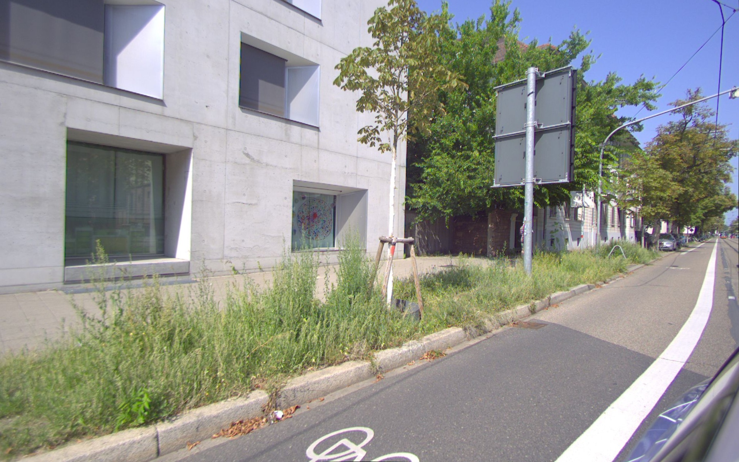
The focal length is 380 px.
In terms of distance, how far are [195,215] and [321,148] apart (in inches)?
178

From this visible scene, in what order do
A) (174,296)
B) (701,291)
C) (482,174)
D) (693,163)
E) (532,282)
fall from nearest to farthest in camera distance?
(174,296)
(532,282)
(701,291)
(482,174)
(693,163)

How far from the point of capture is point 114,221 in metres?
9.47

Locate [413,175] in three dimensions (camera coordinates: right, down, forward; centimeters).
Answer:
(237, -238, 1841)

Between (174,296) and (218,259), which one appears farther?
(218,259)

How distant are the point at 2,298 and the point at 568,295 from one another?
11.4 meters

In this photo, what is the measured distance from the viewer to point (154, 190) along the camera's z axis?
10154 millimetres

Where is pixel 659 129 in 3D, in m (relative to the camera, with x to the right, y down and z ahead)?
(23.21, -7.39, 30.10)

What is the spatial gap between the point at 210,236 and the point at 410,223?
29.3 feet

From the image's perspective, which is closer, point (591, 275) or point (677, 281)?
point (591, 275)

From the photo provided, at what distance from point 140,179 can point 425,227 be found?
11527 mm

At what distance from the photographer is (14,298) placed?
264 inches

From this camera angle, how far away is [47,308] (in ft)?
20.1

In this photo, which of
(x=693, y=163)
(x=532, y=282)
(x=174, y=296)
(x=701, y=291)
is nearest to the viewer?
(x=174, y=296)

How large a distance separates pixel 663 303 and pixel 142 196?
12.5m

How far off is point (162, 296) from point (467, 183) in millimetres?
11845

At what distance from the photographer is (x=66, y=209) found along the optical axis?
28.8 ft

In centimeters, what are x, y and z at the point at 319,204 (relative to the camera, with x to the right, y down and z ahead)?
(-153, -72, 1300)

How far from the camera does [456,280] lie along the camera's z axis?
796 centimetres

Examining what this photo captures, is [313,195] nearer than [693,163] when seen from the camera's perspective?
Yes

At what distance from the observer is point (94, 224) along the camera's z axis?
916cm

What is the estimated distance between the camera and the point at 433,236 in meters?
18.1

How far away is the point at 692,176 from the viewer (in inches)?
1351
